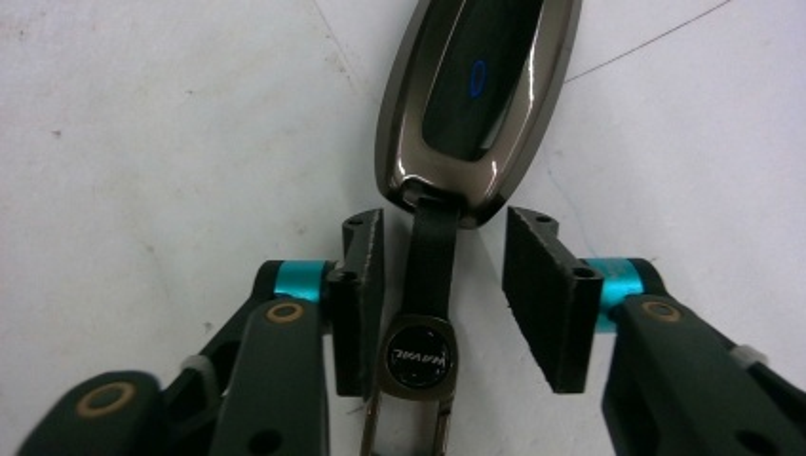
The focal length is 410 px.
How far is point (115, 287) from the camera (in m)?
0.110
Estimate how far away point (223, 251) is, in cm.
11.0
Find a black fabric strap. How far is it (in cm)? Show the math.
Position in the image: (428, 266)
Opposite edges: (424, 314), (437, 201)
Apparent size = √((437 - 424)² + (314 - 201)²) = 114 px
Physical size ≈ 2.7 cm
Depth = focal length × physical size / apparent size = 410 × 2.7 / 114 = 9.7 cm
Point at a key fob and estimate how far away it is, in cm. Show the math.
Position in the image: (479, 67)
Opposite edges: (392, 74), (549, 122)
Apparent size = √((549 - 392)² + (122 - 74)²) = 164 px
Physical size ≈ 4.1 cm
Depth = focal length × physical size / apparent size = 410 × 4.1 / 164 = 10.2 cm
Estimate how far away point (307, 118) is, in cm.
11.4
